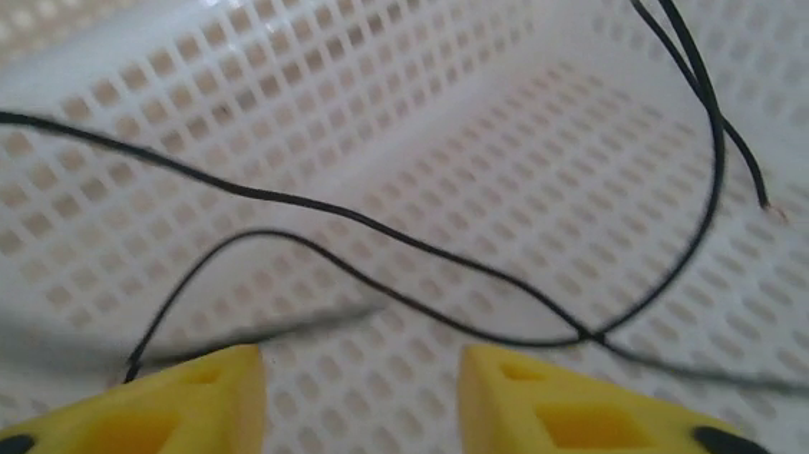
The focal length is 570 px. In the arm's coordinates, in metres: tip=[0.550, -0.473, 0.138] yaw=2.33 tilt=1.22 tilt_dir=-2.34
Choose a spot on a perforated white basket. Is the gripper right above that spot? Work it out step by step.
Perforated white basket: at (428, 59)
Spot straight below the gripper: below the image
Gap right in the image: about 0.024 m
Gap up in the image: about 0.174 m
Image right, in the arm's axes = (cos(yaw), sin(yaw)) = (cos(2.33), sin(2.33)) = (-0.688, 0.725)
Image up, in the arm's axes = (-sin(yaw), cos(yaw)) = (-0.725, -0.688)
Move = gap right * image right + gap up * image up = 0.024 * (-0.688, 0.725) + 0.174 * (-0.725, -0.688) = (-0.143, -0.102) m
Target = tip + move = (0.550, -0.473) + (-0.143, -0.102) = (0.407, -0.575) m
Distance to move = sqrt((-0.143)^2 + (-0.102)^2) = 0.176 m
Lined up (within 0.02 m)? 0.176 >= 0.02, so no
